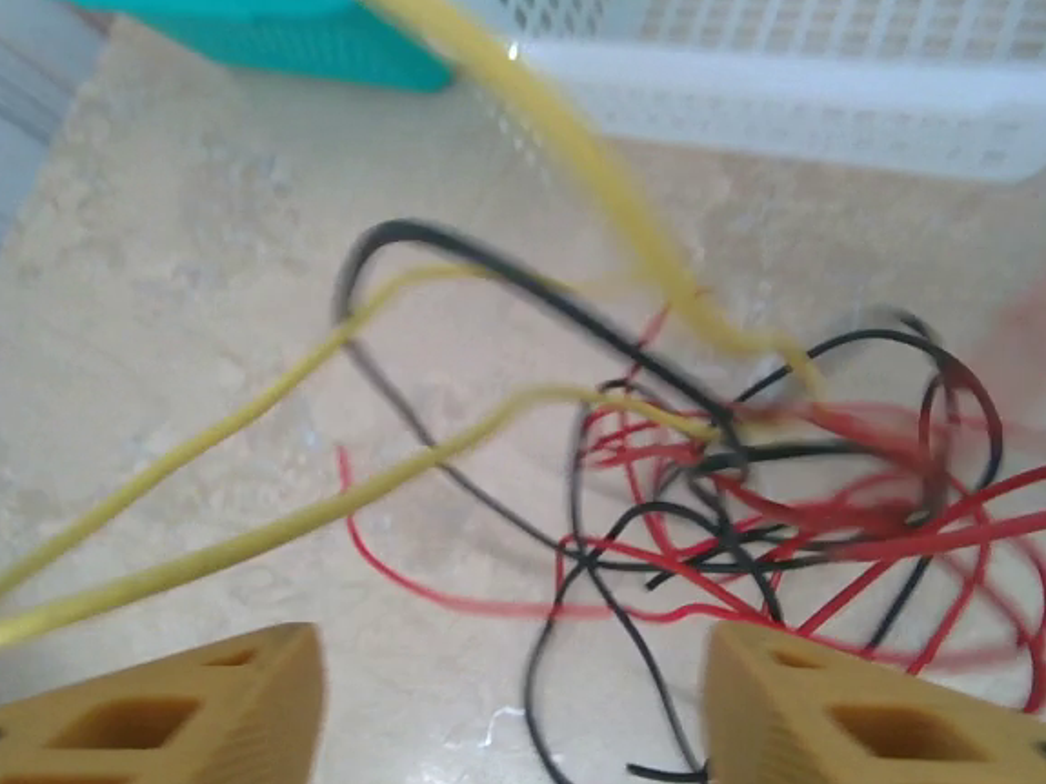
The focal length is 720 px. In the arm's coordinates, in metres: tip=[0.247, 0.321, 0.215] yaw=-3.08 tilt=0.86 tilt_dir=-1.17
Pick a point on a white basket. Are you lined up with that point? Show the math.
White basket: at (928, 70)
Spot straight below the gripper: (713, 645)
Gap right in the image ≈ 0.084 m
Gap up in the image ≈ 0.149 m
Image right, in the arm's axes = (cos(yaw), sin(yaw)) = (cos(-3.08), sin(-3.08)) = (-0.998, -0.062)
Image up, in the arm's axes = (-sin(yaw), cos(yaw)) = (0.062, -0.998)
Move = gap right × image right + gap up × image up = 0.084 × (-0.998, -0.062) + 0.149 × (0.062, -0.998) = (-0.075, -0.154) m
New position = tip + move = (0.247, 0.321) + (-0.075, -0.154) = (0.172, 0.167) m
Length of the move = √((-0.075)² + (-0.154)²) = 0.171 m
Lined up (within 0.02 m)? 0.171 ≥ 0.02, so no
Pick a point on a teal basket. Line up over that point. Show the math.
Teal basket: at (246, 15)
Spot straight below the gripper: (713, 645)
Gap right in the image ≈ -0.162 m
Gap up in the image ≈ 0.262 m
Image right, in the arm's axes = (cos(yaw), sin(yaw)) = (cos(-3.08), sin(-3.08)) = (-0.998, -0.062)
Image up, in the arm's axes = (-sin(yaw), cos(yaw)) = (0.062, -0.998)
Move = gap right × image right + gap up × image up = -0.162 × (-0.998, -0.062) + 0.262 × (0.062, -0.998) = (0.178, -0.251) m
New position = tip + move = (0.247, 0.321) + (0.178, -0.251) = (0.425, 0.070) m
Length of the move = √(0.178² + (-0.251)²) = 0.308 m
Lined up to begin with (within 0.02 m)? 0.308 ≥ 0.02, so no
